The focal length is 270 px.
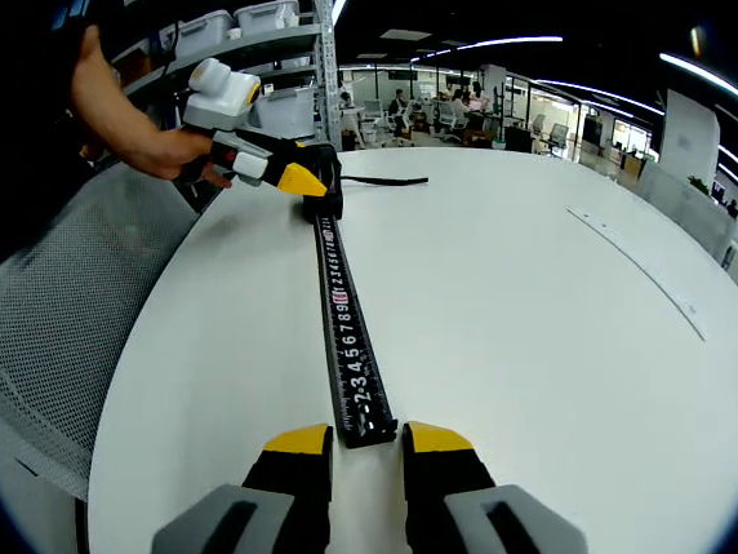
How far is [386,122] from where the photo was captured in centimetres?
414.8

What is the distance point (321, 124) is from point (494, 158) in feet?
2.92

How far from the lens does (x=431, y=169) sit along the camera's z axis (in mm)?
479

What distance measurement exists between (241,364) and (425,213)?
254 millimetres

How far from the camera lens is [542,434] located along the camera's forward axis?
106 millimetres

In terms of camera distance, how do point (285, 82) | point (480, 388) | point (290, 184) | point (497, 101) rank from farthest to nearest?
point (497, 101) → point (285, 82) → point (290, 184) → point (480, 388)

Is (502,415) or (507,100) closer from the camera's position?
(502,415)

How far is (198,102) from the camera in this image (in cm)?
19.3

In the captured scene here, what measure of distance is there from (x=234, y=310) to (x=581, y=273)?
0.32 meters

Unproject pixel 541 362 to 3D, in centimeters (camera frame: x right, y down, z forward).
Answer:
(11.0, 5.3, 14.3)

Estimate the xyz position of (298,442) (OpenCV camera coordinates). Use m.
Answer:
(-0.025, 0.058, 0.081)

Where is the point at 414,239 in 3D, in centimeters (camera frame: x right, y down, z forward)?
(4.5, -3.7, 26.6)

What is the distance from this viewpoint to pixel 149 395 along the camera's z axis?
0.425 ft

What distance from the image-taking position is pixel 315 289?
0.21 m

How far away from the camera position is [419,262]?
23.3 cm

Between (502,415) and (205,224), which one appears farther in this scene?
(205,224)

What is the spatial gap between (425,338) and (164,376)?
0.18 m

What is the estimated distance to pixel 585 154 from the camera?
12.224 feet

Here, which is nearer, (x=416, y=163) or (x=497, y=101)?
(x=416, y=163)

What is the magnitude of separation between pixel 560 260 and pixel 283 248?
0.942 feet

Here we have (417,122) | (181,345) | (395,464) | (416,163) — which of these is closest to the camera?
(395,464)

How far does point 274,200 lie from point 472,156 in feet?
1.59

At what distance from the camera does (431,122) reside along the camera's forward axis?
4798 mm
